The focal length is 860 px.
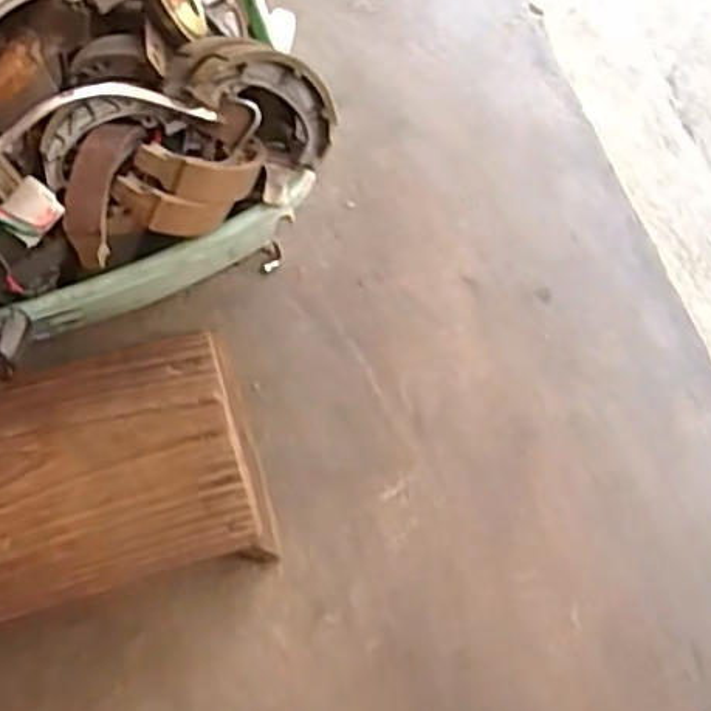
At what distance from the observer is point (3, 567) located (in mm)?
572

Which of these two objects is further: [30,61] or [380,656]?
[380,656]

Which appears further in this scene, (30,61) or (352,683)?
(352,683)

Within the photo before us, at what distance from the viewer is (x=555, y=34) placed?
841 millimetres

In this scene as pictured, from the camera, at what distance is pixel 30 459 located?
0.586 meters

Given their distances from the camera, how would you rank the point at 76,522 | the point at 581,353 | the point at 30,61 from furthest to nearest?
the point at 581,353, the point at 76,522, the point at 30,61

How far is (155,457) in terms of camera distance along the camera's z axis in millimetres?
598

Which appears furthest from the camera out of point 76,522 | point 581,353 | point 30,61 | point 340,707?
point 581,353

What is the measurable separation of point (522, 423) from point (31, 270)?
1.371ft

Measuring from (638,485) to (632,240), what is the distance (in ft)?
0.681

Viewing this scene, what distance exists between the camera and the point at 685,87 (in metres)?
0.857

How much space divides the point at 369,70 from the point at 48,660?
1.850ft

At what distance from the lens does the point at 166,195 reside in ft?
1.710

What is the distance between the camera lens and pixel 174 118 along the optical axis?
0.566 m

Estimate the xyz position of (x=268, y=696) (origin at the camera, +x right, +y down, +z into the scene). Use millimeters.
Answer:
(-66, 243, 685)

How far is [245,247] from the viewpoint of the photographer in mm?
715

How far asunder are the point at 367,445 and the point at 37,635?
28.7cm

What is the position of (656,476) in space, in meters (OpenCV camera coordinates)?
(0.244, 0.093, 0.754)

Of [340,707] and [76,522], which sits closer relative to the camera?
[76,522]

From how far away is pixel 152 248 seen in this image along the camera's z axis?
1.882 feet

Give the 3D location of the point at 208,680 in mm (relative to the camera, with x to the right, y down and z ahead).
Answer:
(-111, 234, 685)

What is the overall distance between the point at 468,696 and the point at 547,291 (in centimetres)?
32.3

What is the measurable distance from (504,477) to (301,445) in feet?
0.549
